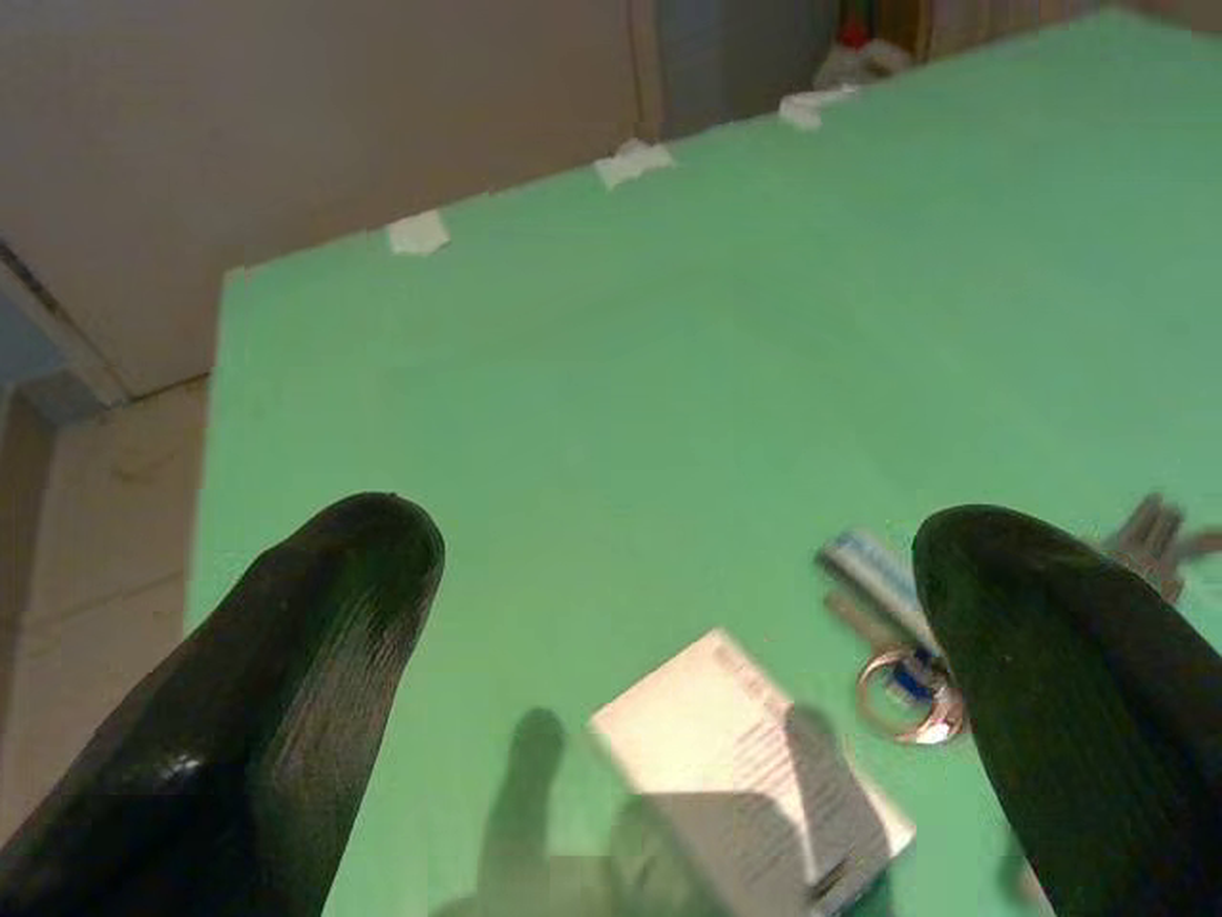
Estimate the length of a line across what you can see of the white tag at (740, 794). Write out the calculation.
Actual size ≈ 5.4 cm
Edges: (678, 847), (826, 723)
Size in pixels = √((826 - 678)² + (847 - 723)²) = 193 px
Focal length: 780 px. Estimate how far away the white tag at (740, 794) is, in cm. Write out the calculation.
Distance = focal length · actual size / size in pixels = 780 · 5.4 / 193 = 21.8 cm
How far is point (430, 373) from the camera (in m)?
0.361
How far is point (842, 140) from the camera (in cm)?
44.7
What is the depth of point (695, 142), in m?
0.476
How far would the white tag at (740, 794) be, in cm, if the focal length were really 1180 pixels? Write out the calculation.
Distance = focal length · actual size / size in pixels = 1180 · 5.4 / 193 = 33.0 cm
